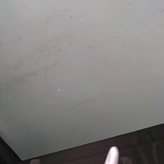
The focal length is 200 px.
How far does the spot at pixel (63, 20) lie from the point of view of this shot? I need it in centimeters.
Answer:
63.7 cm
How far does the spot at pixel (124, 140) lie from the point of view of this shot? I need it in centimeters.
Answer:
41.6 cm
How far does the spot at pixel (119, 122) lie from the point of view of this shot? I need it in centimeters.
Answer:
79.8 cm
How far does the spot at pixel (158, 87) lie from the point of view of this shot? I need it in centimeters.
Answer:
70.5 cm
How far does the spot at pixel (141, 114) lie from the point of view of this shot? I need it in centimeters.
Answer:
76.7 cm
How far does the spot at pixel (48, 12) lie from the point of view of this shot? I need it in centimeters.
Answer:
63.2 cm
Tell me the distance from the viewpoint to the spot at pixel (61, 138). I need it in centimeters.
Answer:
88.7 cm
